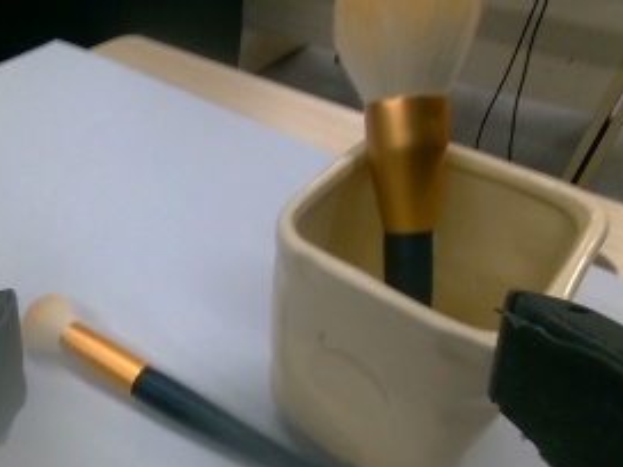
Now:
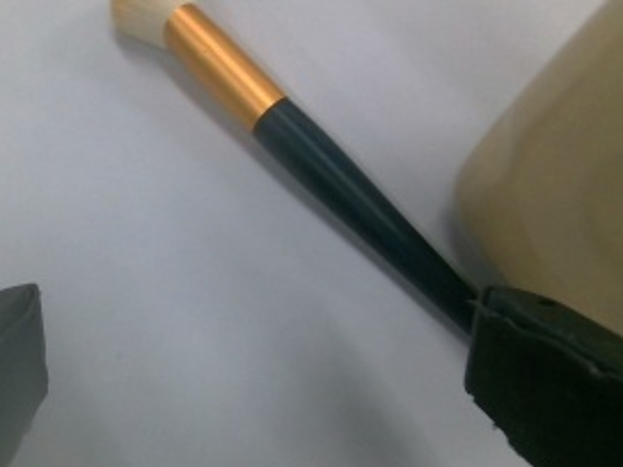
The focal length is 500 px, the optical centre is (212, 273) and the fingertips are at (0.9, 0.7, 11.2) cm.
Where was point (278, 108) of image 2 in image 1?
[144, 373]
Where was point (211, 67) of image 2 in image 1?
[95, 358]
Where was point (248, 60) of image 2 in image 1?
[118, 348]
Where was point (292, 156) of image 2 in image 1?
[161, 403]
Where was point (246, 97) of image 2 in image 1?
[121, 372]
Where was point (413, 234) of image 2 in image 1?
[259, 436]
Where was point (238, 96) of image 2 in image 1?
[116, 372]
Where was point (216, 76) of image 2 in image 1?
[99, 363]
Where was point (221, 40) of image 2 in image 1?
[98, 340]
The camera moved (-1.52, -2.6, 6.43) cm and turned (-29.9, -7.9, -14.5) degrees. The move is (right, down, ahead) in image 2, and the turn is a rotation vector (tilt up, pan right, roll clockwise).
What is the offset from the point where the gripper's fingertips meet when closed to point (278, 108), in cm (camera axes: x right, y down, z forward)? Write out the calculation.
In image 1: (144, 373)
Lens distortion: small
With the camera's turn undone = (144, 373) rotated by (29.9, 7.9, 14.5) degrees = (224, 95)
Parallax in x = 224 − 278 = -54 px
Pixels from centre = 224 − 212 = 12 px
Depth = (focal length × move right − pixels from centre × move ahead) ÷ parallax = (500 × (-1.52) − 12 × 6.43) ÷ (-54) = (-760 − 77.16) ÷ (-54) = -837.16 ÷ (-54) = 15.5 cm
Right of the camera = (x − centre x) × depth ÷ focal length = (278 − 212) × 15.5 ÷ 500 = 2.0 cm
Down from the camera = (y − centre y) × depth ÷ focal length = (108 − 273) × 15.5 ÷ 500 = -5.1 cm
From the fingertips = (right, down, depth) − fingertips = (2.0, -5.1, 15.5) − (0.9, 0.7, 11.2) = (1.1, -5.8, 4.3) cm
Would the fingertips close on that exact spot? no
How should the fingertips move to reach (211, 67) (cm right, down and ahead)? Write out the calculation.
In image 1: (95, 358)
Lens distortion: small
With the camera's turn undone = (95, 358) rotated by (29.9, 7.9, 14.5) degrees = (178, 67)
Parallax in x = 178 − 211 = -33 px
Pixels from centre = 178 − 212 = -34 px
Depth = (focal length × move right − pixels from centre × move ahead) ÷ parallax = (500 × (-1.52) − (-34) × 6.43) ÷ (-33) = (-760 − (-218.62)) ÷ (-33) = -541.38 ÷ (-33) = 16.4 cm
Right of the camera = (x − centre x) × depth ÷ focal length = (211 − 212) × 16.4 ÷ 500 = 0.0 cm
Down from the camera = (y − centre y) × depth ÷ focal length = (67 − 273) × 16.4 ÷ 500 = -6.8 cm
From the fingertips = (right, down, depth) − fingertips = (0.0, -6.8, 16.4) − (0.9, 0.7, 11.2) = (-0.9, -7.5, 5.2) cm
Would the fingertips close on that exact spot? no
